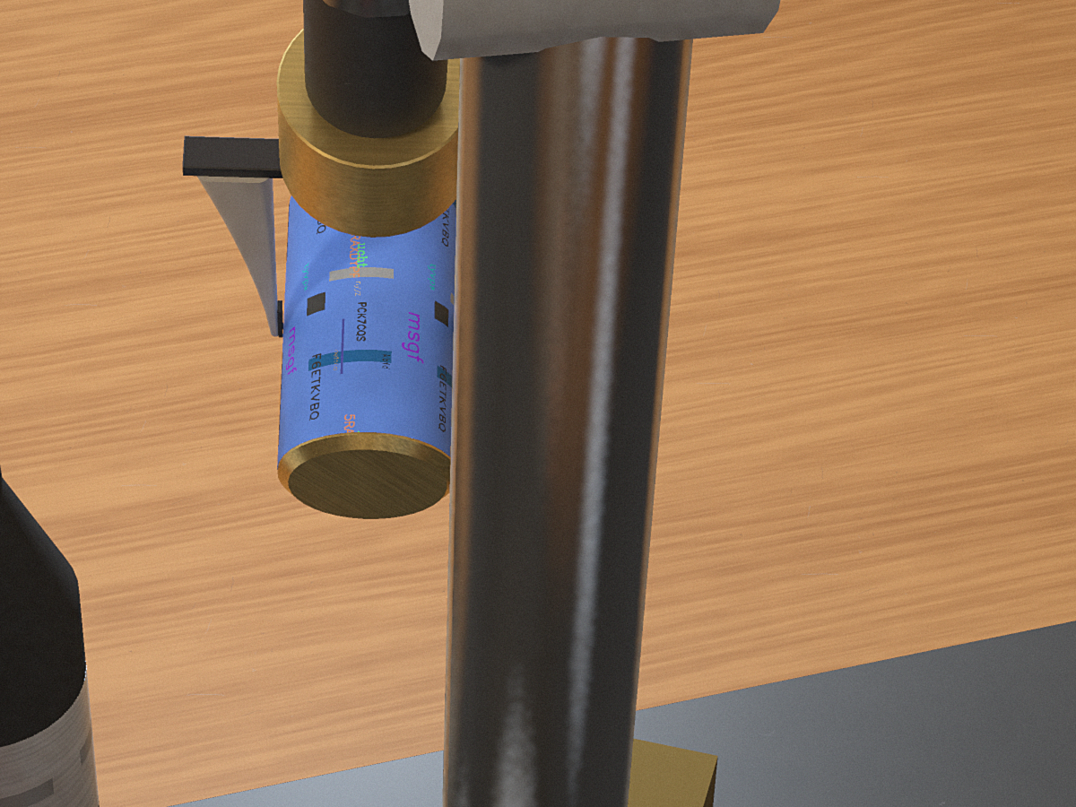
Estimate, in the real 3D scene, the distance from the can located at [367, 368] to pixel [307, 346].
0.1 feet.
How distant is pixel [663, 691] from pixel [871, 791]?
2.9 feet.
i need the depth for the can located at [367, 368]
3.6 feet.
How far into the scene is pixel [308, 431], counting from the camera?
3.5 feet.
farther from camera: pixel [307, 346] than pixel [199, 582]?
Nope.
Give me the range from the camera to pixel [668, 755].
3.9 feet.
